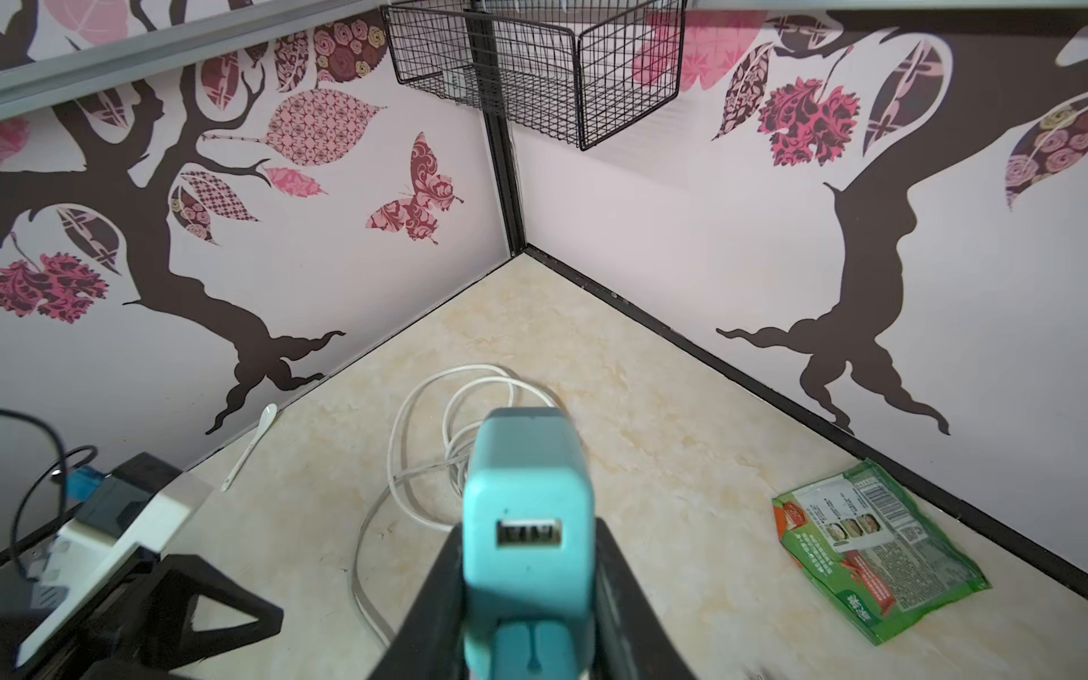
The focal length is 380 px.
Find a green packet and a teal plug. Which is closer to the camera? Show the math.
Green packet: pixel (878, 558), depth ≈ 37.3 cm
Teal plug: pixel (530, 539), depth ≈ 7.3 cm
Comparison: 7.3 < 37.3
Closer to the camera: teal plug
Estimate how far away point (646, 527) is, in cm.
42.8
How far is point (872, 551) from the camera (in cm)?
37.8
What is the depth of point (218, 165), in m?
0.49
